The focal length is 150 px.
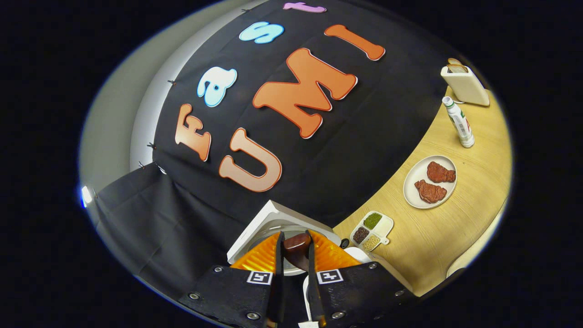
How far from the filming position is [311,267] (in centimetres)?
7.8

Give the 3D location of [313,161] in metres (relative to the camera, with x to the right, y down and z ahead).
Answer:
(0.084, -0.030, 0.656)

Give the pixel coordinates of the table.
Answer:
(437, 237)

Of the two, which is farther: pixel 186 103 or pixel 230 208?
pixel 230 208

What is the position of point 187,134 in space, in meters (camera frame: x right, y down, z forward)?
(-0.637, -0.220, 0.676)

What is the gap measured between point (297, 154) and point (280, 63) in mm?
480

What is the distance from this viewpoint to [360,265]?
67mm

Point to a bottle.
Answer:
[457,120]

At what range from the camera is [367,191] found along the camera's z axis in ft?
2.259

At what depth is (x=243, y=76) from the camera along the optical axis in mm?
519

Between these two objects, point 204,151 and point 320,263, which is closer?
point 320,263

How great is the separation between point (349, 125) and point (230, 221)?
916 mm

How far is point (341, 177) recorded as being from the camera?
675 mm

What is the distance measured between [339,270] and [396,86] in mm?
755

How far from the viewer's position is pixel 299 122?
58.7cm

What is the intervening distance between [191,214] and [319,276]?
0.945m

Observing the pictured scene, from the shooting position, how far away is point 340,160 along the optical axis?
2.093ft

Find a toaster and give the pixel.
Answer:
(464, 84)

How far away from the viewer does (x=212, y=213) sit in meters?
0.796
